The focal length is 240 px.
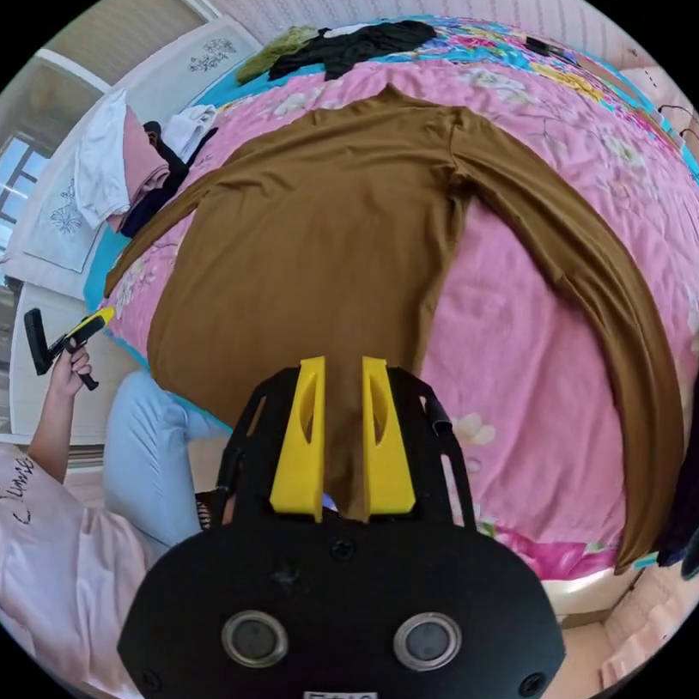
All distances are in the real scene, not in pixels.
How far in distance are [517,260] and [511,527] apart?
26.5 cm

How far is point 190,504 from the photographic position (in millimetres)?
339

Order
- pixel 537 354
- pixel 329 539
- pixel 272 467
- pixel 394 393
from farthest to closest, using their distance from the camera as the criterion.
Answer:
pixel 537 354, pixel 394 393, pixel 272 467, pixel 329 539

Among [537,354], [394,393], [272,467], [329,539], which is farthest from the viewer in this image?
[537,354]

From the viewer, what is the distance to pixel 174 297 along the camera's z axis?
1.129ft

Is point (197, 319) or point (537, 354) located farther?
point (197, 319)

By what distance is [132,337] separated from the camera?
42.0 centimetres

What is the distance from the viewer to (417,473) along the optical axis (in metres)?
0.064

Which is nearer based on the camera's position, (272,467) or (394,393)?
(272,467)

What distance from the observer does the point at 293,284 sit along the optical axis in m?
0.268

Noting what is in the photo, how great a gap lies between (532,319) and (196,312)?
1.399 feet

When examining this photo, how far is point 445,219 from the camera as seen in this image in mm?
222

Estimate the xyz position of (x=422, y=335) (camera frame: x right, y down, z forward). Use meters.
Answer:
(0.065, -0.013, 0.209)

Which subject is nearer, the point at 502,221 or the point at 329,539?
the point at 329,539

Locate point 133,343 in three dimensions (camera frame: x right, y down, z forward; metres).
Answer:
(-0.500, -0.018, 0.421)

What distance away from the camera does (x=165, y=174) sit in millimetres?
386

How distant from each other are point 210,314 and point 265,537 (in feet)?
1.103

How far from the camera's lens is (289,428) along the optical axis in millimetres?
78

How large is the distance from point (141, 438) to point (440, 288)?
556 mm

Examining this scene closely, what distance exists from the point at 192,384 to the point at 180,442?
0.607ft

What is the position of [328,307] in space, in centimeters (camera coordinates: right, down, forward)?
(-2.2, -4.4, 24.9)

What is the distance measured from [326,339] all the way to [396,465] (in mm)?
188

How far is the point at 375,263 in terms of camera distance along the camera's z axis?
238mm
